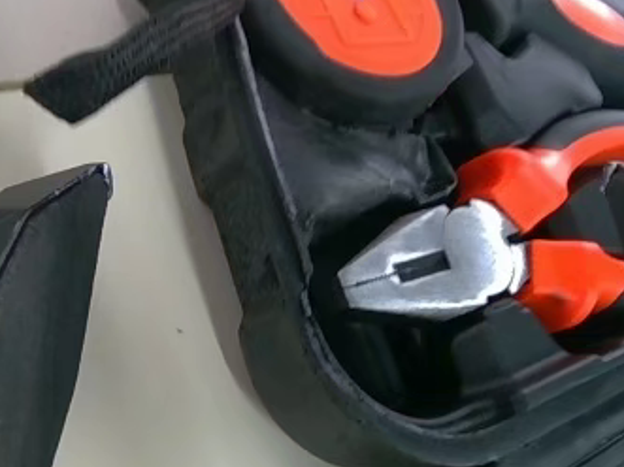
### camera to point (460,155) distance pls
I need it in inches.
About 7.0 inches from the camera.

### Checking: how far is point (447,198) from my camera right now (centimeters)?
The depth is 16.4 centimeters.

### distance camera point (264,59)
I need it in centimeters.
The depth is 14.0 centimeters.

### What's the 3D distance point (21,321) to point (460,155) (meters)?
They're about 0.125 meters apart.

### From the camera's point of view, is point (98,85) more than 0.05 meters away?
yes

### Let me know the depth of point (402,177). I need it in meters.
0.154 meters or so.

